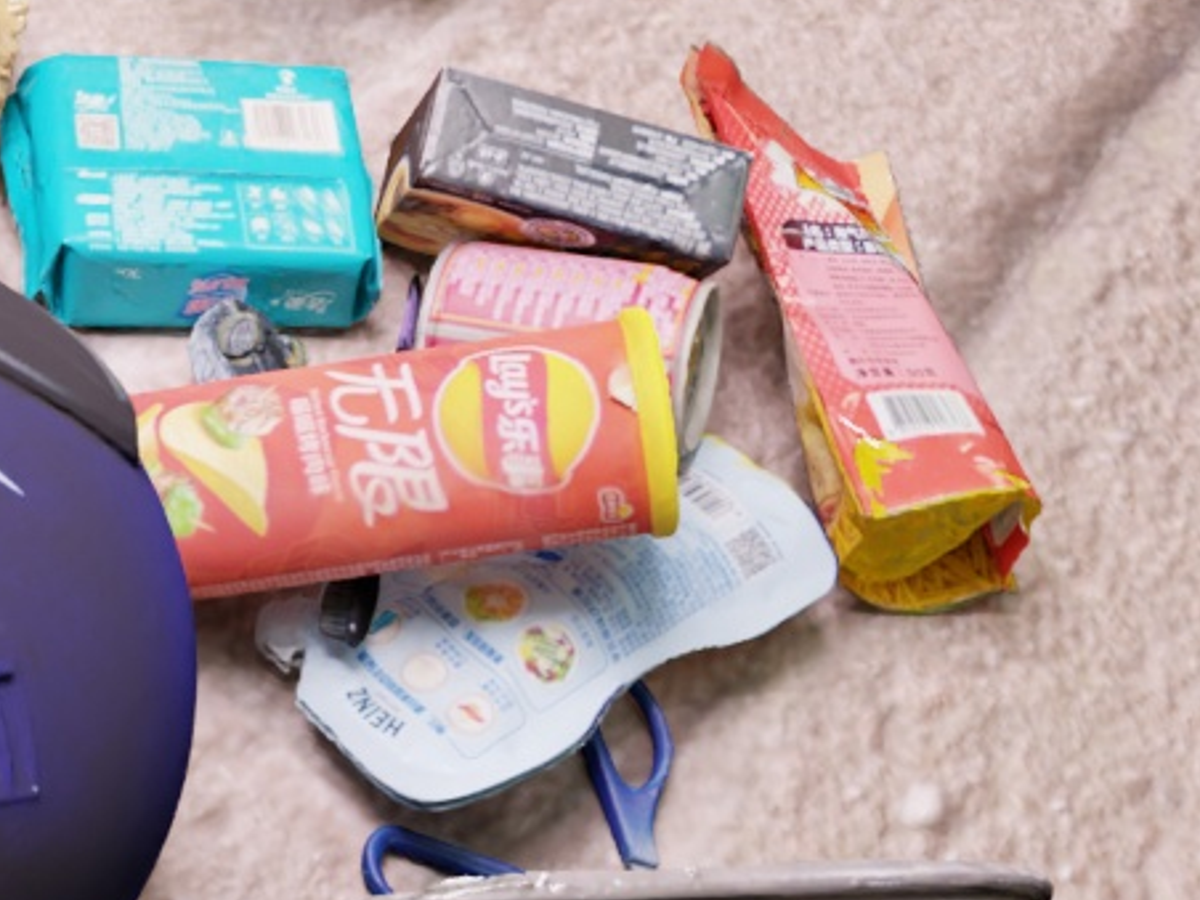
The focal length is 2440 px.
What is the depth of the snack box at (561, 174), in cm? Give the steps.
Edge pixels: (390, 147), (736, 241)
Physical span across the line of sight ≈ 13.0 cm
Apparent span = √((736 - 390)² + (241 - 147)²) = 359 px
Depth = focal length × physical span / apparent span = 2440 × 13.0 / 359 = 88.4 cm
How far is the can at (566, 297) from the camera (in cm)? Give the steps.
Edge pixels: (423, 275), (717, 386)
Physical span across the line of sight ≈ 10.9 cm
Apparent span = √((717 - 423)² + (386 - 275)²) = 314 px
Depth = focal length × physical span / apparent span = 2440 × 10.9 / 314 = 84.7 cm
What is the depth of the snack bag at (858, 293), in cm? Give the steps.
Edge pixels: (717, 47), (937, 612)
Physical span across the line of sight ≈ 22.3 cm
Apparent span = √((937 - 717)² + (612 - 47)²) = 606 px
Depth = focal length × physical span / apparent span = 2440 × 22.3 / 606 = 89.8 cm
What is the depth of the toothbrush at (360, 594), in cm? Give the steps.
Edge pixels: (414, 275), (339, 646)
Physical span across the line of sight ≈ 13.0 cm
Apparent span = √((414 - 339)² + (646 - 275)²) = 379 px
Depth = focal length × physical span / apparent span = 2440 × 13.0 / 379 = 83.7 cm
